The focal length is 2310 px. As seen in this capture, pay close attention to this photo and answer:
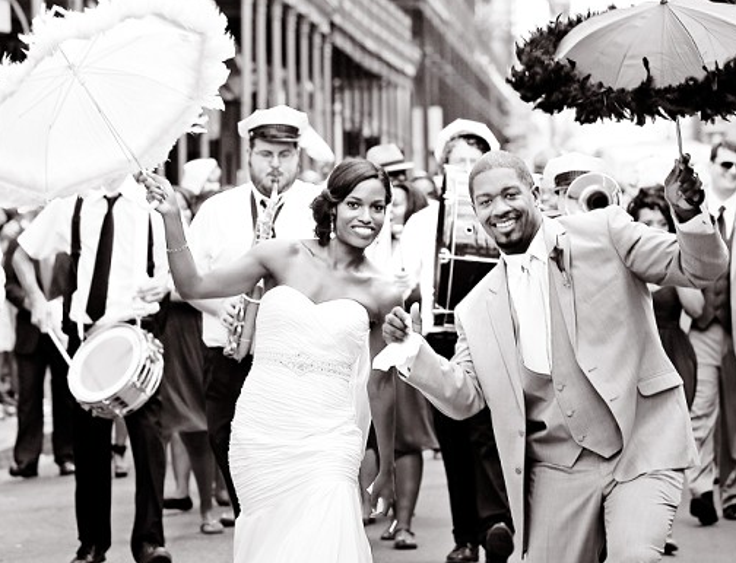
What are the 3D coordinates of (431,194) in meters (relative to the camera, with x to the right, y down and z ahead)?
(0.42, -0.57, 15.16)

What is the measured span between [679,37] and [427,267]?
15.4 feet

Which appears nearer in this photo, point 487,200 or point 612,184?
point 487,200

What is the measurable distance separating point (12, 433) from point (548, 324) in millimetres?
11882

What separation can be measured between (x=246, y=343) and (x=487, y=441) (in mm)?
1259

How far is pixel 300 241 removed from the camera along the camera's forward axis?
25.3ft

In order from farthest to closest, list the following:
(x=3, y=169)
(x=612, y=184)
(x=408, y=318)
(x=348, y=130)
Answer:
(x=348, y=130) > (x=612, y=184) > (x=3, y=169) > (x=408, y=318)

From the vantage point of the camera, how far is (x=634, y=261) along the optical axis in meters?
6.84

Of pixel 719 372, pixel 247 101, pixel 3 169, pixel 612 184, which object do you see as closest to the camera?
pixel 3 169

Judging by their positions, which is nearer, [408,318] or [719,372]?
[408,318]

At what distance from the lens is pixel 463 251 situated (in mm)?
11157

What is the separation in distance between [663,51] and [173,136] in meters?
2.44

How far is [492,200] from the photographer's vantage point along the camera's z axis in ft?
22.8

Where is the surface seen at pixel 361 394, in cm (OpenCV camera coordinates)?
(-2, 38, 772)

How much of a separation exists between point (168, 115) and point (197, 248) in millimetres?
3340

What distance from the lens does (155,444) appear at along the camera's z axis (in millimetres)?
11078

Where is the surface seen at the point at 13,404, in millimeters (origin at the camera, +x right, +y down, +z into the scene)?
(-3177, 1108, 20772)

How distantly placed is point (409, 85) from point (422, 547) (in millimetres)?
56751

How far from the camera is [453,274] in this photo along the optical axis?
1119 cm

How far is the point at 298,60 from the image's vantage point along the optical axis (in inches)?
1832

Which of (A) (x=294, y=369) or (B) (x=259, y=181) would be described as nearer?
(A) (x=294, y=369)

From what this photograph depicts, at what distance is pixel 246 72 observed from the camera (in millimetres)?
32231

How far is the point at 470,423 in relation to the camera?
11.2m
